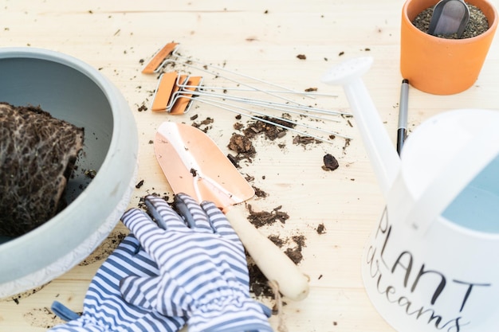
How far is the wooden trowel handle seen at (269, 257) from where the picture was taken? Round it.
79 cm
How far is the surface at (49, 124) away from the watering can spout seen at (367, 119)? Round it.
33 cm
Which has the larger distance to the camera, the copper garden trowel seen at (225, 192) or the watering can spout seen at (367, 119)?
the copper garden trowel
